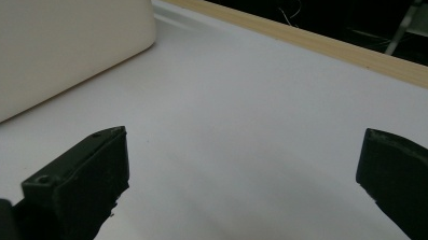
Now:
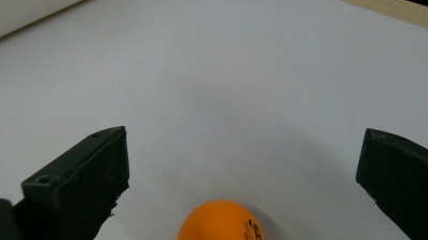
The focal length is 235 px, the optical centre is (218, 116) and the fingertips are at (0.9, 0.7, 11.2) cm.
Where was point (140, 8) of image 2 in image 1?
[170, 68]
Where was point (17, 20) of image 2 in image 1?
[69, 81]
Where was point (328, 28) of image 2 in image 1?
[332, 86]
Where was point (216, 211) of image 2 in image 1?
out of view
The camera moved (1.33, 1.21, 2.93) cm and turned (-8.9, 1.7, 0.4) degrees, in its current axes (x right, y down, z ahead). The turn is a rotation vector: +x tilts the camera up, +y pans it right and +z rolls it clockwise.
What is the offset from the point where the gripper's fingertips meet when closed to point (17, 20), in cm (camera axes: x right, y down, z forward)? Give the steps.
Same point in image 1: (69, 81)
Lens distortion: small
Corrected for the turn = (69, 81) rotated by (8.9, -1.7, -0.4) degrees = (53, 43)
Disparity in x = 53 − 17 = 36 px
Pixels from centre = 53 − 218 = -165 px
Depth = (focal length × move right − pixels from centre × move ahead) ÷ disparity = (235 × 1.33 − (-165) × 2.93) ÷ 36 = (312.55 − (-483.45)) ÷ 36 = 796 ÷ 36 = 22.1 cm
Right of the camera = (x − centre x) × depth ÷ focal length = (17 − 218) × 22.1 ÷ 235 = -18.9 cm
Down from the camera = (y − centre y) × depth ÷ focal length = (20 − 116) × 22.1 ÷ 235 = -9.0 cm
From the fingertips = (right, down, depth) − fingertips = (-18.9, -9.0, 22.1) − (0.9, 0.7, 11.2) = (-19.8, -9.7, 10.9) cm
Would closing now pinch that exact spot? no
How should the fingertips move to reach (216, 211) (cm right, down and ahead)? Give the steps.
Same point in image 1: out of view, so can't triangulate
Depth by eye ≈ 10.4 cm
Right of the camera = (x − centre x) × depth ÷ focal length = (216 − 218) × 10.4 ÷ 235 = -0.1 cm
Down from the camera = (y − centre y) × depth ÷ focal length = (211 − 116) × 10.4 ÷ 235 = 4.2 cm
From the fingertips = (right, down, depth) − fingertips = (-0.1, 4.2, 10.4) − (0.9, 0.7, 11.2) = (-1.0, 3.5, -0.8) cm
Would closing now pinch that exact spot? no
